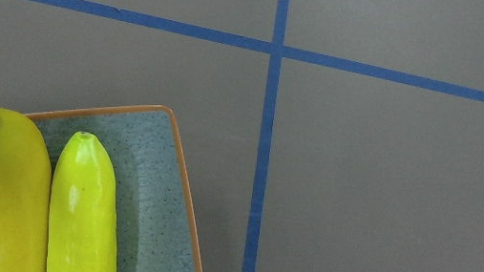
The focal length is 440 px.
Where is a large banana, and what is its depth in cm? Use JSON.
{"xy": [10, 160], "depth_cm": 23.0}
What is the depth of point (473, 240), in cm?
37.6
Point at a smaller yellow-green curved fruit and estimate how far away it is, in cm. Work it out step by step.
Location: (80, 261)
Edge pixels: (49, 238), (116, 244)
Size in the image = √((116 - 49)² + (244 - 238)²) = 67 px
Actual size ≈ 3.7 cm
Distance from the camera = focal length × actual size / size in the image = 440 × 3.7 / 67 = 24.3 cm
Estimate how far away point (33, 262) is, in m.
0.25
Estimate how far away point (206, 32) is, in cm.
36.6
